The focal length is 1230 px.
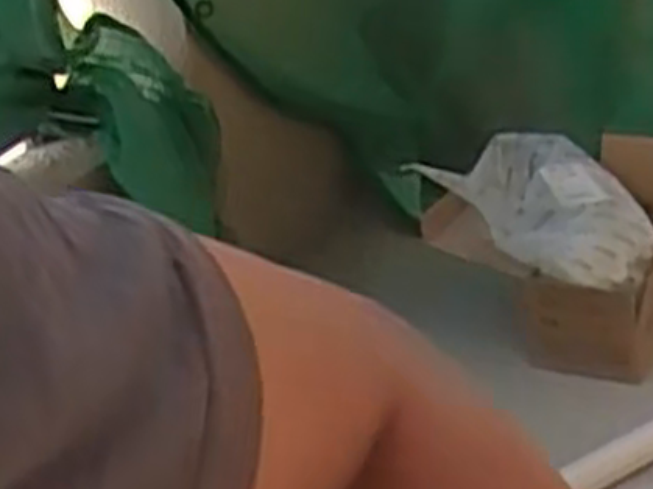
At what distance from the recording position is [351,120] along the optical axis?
1244 millimetres

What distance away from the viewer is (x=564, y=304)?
3.379 feet

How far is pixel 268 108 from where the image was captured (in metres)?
1.221

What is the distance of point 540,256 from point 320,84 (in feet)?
1.103

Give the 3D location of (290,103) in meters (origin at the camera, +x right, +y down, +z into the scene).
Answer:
(-0.035, -0.142, 1.225)

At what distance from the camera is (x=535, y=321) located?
1.051 metres

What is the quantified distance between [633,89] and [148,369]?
3.635ft

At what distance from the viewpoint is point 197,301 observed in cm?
30.6

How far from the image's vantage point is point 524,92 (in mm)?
1409

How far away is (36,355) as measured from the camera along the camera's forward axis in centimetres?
23.9

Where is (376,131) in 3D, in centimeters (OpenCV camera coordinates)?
(5.2, -11.6, 124.9)

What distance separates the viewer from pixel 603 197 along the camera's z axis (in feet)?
3.354

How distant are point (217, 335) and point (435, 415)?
6.5 cm

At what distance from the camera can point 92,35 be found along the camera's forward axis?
3.459ft

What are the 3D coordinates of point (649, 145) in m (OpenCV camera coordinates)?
(0.295, -0.090, 1.102)
